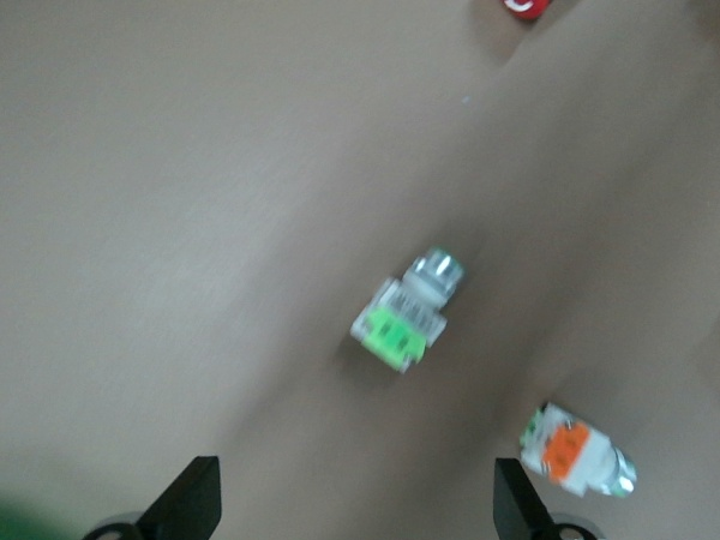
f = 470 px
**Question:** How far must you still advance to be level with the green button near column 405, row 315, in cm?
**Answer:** 8.9

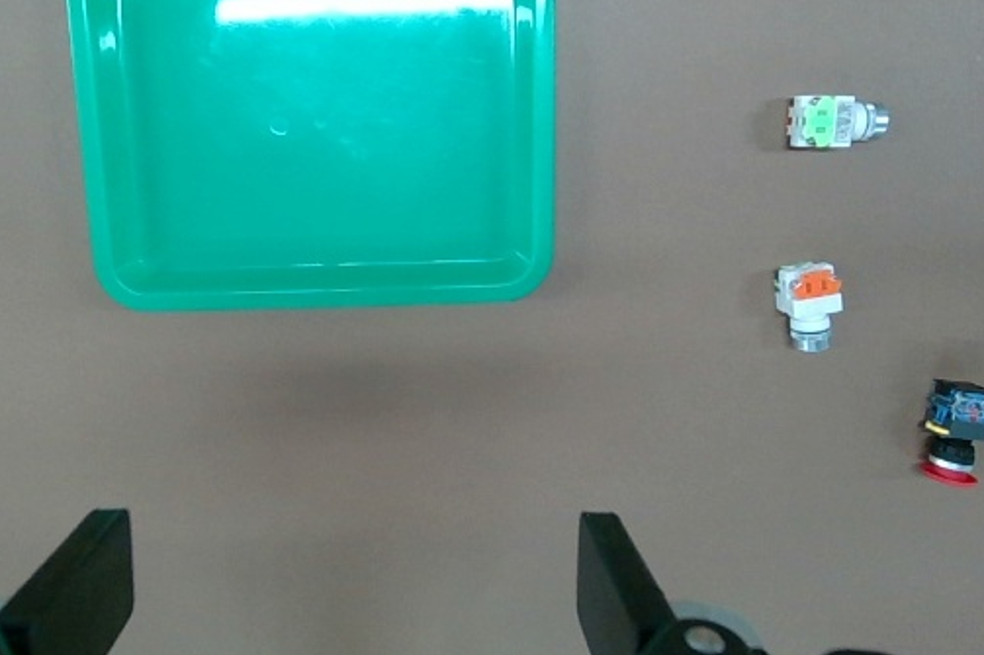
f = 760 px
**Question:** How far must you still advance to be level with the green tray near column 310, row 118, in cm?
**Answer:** 40.4

